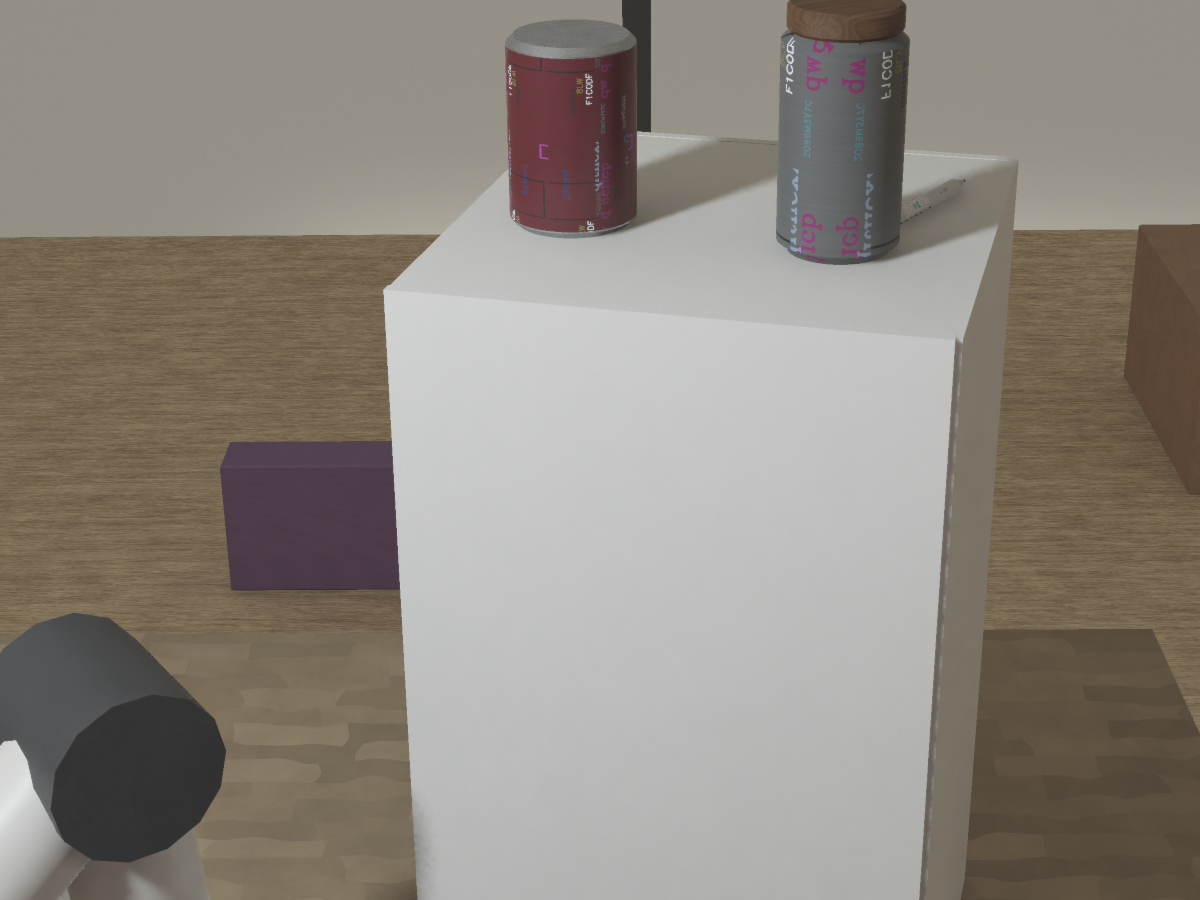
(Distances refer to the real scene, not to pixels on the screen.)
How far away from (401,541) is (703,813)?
0.234 meters

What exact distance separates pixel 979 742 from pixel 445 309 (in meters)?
0.782

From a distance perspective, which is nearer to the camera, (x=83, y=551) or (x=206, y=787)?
(x=206, y=787)

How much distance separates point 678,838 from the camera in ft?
4.089

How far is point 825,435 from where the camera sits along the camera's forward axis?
111.6 centimetres

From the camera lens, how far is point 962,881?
1556 millimetres

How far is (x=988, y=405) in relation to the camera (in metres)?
1.309

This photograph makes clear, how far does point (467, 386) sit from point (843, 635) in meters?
0.244

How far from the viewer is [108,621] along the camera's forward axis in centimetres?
120.2

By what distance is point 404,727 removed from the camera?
1.774m

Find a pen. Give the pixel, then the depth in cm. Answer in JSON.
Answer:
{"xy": [930, 199], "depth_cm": 125.6}

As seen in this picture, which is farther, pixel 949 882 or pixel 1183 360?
pixel 1183 360

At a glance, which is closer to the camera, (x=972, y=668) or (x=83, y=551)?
(x=972, y=668)

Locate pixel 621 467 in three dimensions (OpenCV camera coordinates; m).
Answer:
(0.012, 0.009, 1.155)

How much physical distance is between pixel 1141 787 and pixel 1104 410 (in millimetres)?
2817

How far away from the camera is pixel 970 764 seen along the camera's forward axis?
1.505 meters

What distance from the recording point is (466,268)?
117.9 cm

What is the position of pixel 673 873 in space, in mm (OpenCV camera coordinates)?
(43, 248, 1258)
